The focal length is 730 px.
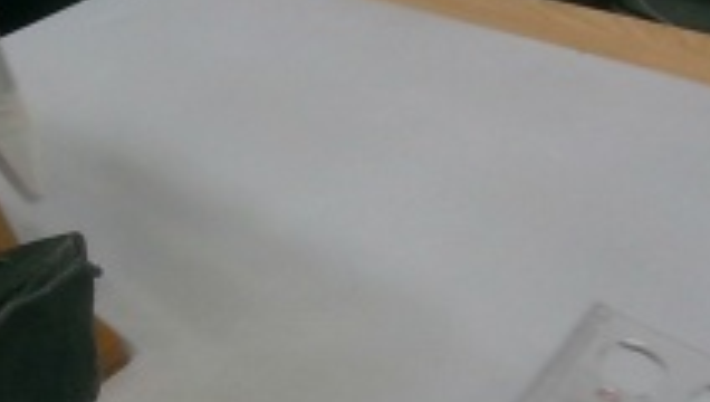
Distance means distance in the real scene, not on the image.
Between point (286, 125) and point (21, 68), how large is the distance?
0.230 metres

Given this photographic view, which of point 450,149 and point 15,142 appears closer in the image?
point 15,142

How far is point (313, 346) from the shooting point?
296mm

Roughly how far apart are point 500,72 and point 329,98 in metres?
0.106

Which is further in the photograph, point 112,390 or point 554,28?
point 554,28

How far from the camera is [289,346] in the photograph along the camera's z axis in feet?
0.976

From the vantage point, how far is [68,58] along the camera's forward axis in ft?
1.755

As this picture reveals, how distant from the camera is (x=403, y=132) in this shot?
40.8 cm

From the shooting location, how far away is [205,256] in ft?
1.140

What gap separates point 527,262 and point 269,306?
0.114 metres

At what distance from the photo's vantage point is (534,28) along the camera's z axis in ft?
1.721

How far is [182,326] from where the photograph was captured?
314 mm

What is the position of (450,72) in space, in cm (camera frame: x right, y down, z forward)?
(6.0, -8.0, 45.4)

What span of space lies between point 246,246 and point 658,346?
20.9 centimetres

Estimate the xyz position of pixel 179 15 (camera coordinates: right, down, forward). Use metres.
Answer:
(-0.136, -0.144, 0.572)

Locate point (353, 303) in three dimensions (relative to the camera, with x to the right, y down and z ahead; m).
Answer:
(-0.001, 0.044, 0.312)

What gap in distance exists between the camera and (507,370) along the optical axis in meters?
0.274

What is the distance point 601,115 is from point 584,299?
0.458ft

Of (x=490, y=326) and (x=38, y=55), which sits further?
(x=38, y=55)

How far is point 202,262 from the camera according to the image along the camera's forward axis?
344 millimetres

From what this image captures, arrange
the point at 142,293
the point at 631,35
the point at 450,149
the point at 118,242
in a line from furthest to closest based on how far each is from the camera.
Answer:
the point at 631,35, the point at 450,149, the point at 118,242, the point at 142,293

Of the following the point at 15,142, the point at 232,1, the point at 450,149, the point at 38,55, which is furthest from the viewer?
the point at 232,1

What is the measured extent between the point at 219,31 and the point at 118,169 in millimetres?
167
